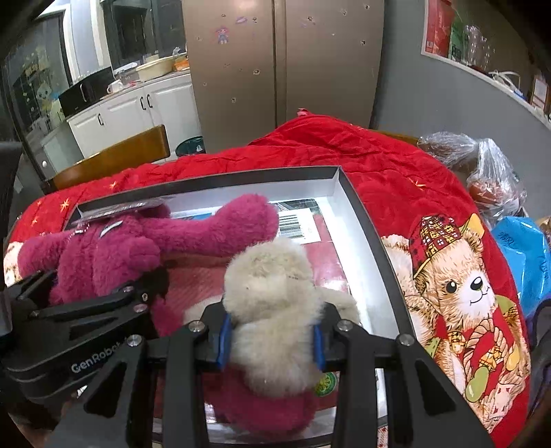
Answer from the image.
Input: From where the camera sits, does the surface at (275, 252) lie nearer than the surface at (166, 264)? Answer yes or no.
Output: Yes.
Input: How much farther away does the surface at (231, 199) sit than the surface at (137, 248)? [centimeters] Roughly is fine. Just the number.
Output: 9
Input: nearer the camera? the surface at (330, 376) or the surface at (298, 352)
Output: surface at (298, 352)
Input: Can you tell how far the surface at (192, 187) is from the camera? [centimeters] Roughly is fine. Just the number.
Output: 19
